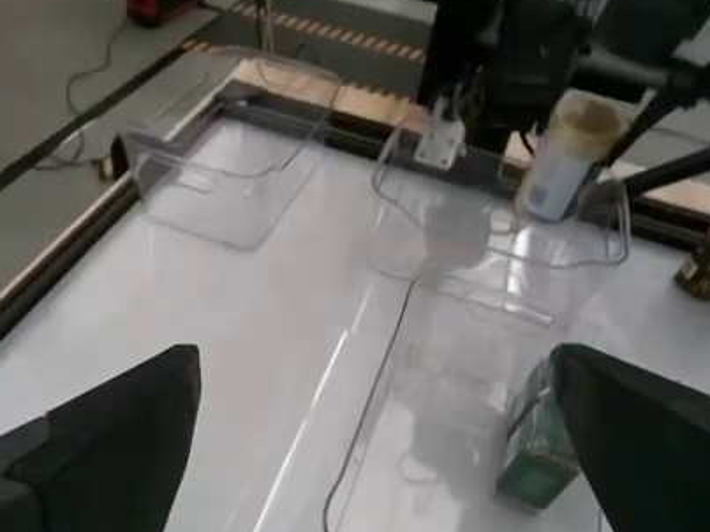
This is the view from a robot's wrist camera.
<question>Has pixel (464, 231) got more than 40 cm of space between it and the camera? Return a boolean.</question>
<answer>true</answer>
<question>Looking at this photo, what's the depth of pixel (395, 391)? Measure in cm. Digits only.</question>
<answer>51.9</answer>
<question>What depth does the camera see pixel (543, 376) at? Measure in cm. Digits only.</question>
<answer>44.4</answer>
<question>Distance between pixel (441, 490) and pixel (680, 472) please
Measure in cm. Digits only.</question>
<answer>41.4</answer>
<question>Can you tell me whether pixel (441, 490) or pixel (502, 199) is closer to the camera?</question>
<answer>pixel (441, 490)</answer>
